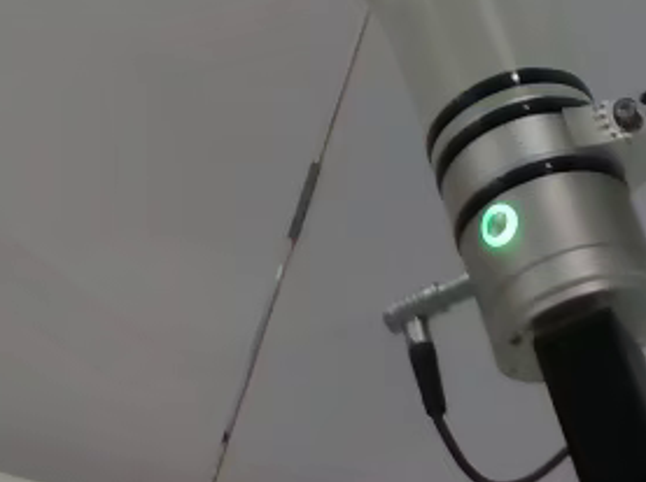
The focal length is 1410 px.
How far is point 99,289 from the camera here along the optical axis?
28.71 inches

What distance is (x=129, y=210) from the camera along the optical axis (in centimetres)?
72.3

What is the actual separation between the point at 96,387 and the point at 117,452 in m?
0.04

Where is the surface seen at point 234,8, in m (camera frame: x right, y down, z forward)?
(-0.042, -0.113, 0.708)

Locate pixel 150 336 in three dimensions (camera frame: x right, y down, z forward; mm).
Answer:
(-88, 49, 735)

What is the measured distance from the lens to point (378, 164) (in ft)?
2.38

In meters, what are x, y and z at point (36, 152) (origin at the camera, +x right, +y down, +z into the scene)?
(-0.138, -0.042, 0.716)

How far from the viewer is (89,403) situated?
74.0 cm

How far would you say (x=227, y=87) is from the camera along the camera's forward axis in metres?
0.71

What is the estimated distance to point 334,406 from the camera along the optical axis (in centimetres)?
74.4

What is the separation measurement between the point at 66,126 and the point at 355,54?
0.14 meters

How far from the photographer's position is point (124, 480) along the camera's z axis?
0.75 meters

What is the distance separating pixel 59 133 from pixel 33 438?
0.16 m

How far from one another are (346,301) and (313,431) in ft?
0.24

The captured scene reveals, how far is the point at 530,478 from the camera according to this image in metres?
0.75

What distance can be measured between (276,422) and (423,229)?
0.13 m

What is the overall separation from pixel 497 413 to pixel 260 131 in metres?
0.20

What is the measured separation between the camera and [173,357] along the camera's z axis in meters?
0.74
